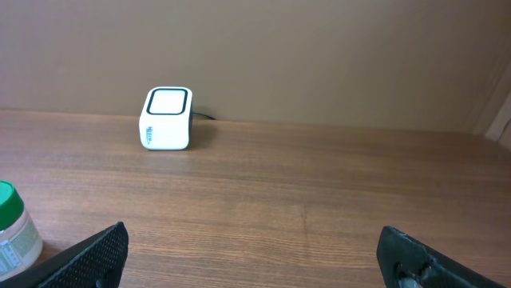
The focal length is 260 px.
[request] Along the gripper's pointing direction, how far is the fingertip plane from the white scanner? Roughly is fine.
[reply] Close to 38cm.
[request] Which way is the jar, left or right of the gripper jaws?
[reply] It's left for the jar.
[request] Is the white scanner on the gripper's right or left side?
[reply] Looks like left.
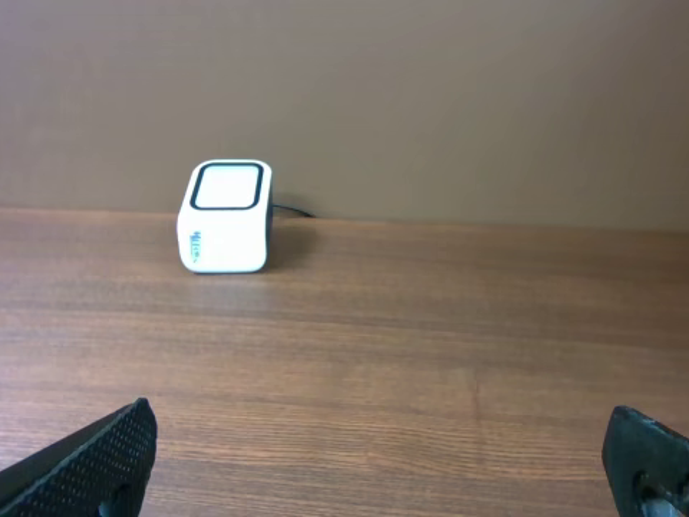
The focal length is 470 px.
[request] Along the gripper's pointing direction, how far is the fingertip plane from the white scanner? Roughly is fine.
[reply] Close to 39cm.
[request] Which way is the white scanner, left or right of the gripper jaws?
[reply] It's left for the white scanner.
